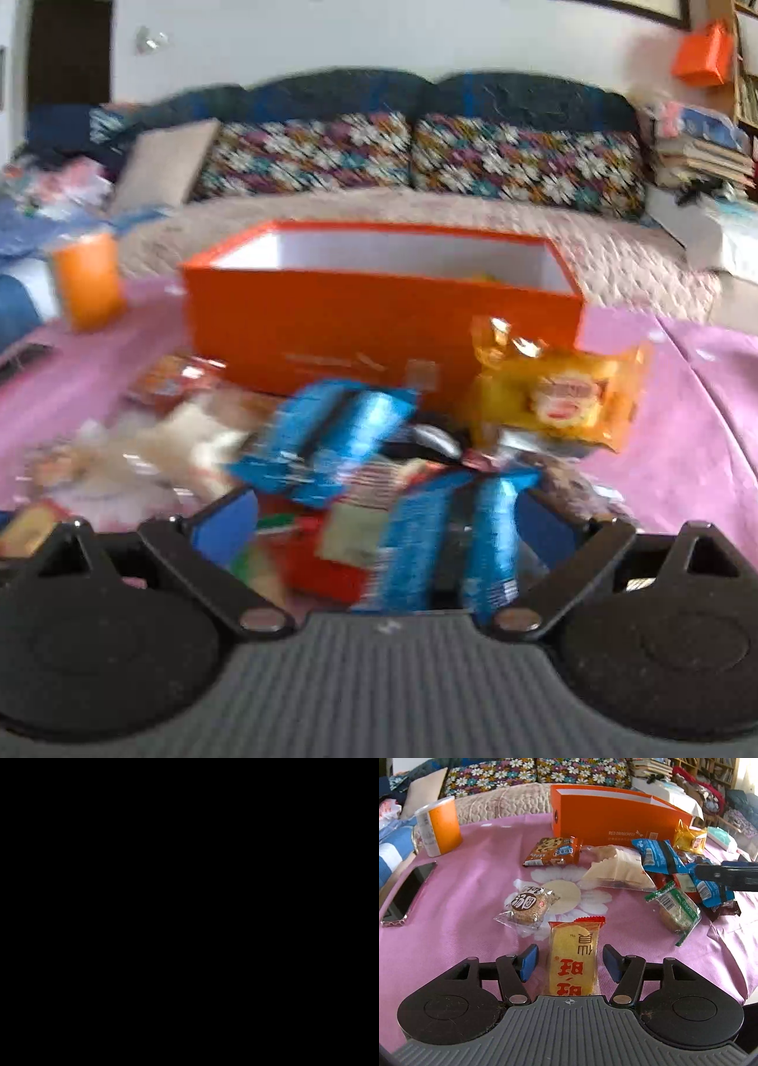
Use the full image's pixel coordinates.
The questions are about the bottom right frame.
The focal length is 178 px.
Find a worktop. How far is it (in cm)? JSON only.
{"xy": [449, 943], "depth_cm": 15.9}
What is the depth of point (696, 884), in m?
0.215
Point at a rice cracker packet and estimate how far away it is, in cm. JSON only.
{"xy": [574, 957], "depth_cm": 13.4}
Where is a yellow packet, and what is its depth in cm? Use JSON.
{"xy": [689, 838], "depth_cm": 27.0}
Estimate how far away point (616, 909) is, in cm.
21.1
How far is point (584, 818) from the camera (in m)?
0.258
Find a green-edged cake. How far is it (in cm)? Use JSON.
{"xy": [677, 909], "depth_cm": 18.4}
